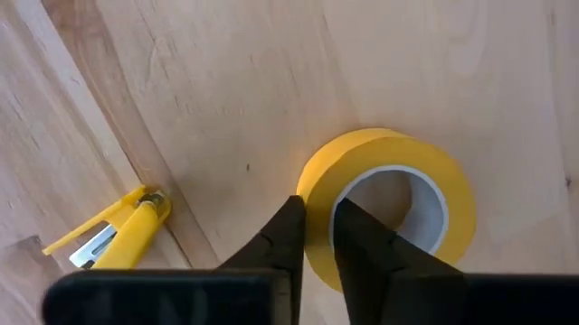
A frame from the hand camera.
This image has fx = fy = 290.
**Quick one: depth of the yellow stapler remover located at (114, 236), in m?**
0.101 m.

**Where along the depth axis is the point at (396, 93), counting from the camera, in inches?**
4.8 in.

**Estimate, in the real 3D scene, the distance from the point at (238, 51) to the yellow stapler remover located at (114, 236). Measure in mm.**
79 mm.

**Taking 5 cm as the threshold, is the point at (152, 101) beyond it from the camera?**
Yes.

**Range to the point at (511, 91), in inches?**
5.1 in.

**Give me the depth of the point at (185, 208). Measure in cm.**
11.8 cm.

